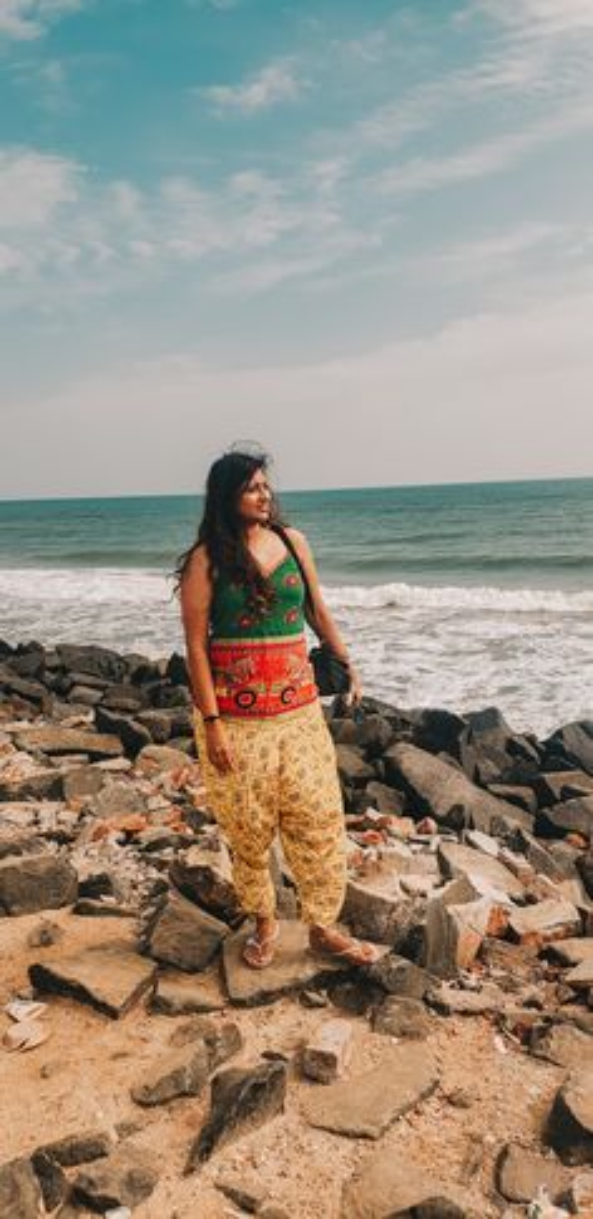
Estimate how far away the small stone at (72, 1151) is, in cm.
308.0
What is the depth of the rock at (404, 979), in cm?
397.7
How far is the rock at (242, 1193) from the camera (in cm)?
296.1
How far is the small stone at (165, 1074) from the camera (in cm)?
341.2
